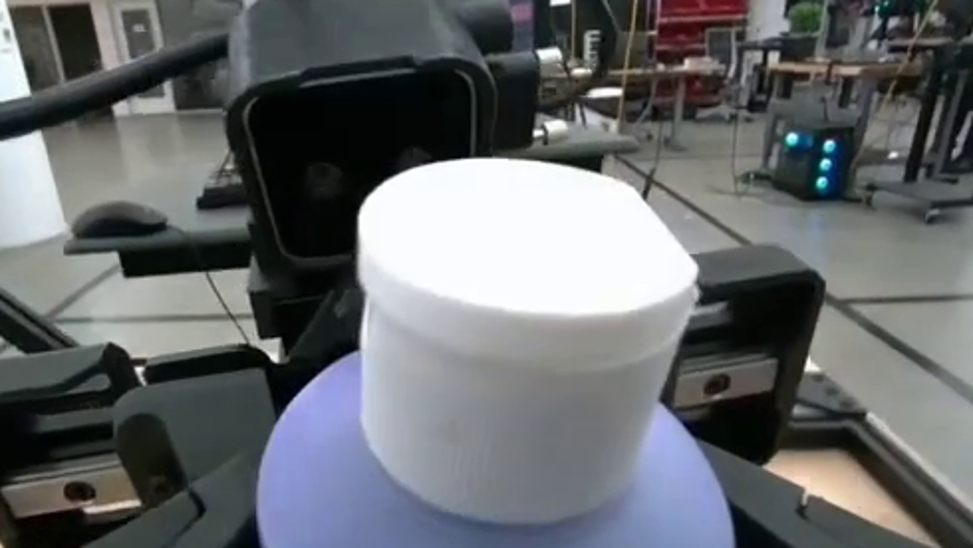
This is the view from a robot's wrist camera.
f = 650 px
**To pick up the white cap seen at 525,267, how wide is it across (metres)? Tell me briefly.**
Measured across, the white cap seen at 525,267 comes to 0.027 metres.

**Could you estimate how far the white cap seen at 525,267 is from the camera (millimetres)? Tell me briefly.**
The z-distance from the camera to the white cap seen at 525,267 is 52 millimetres.

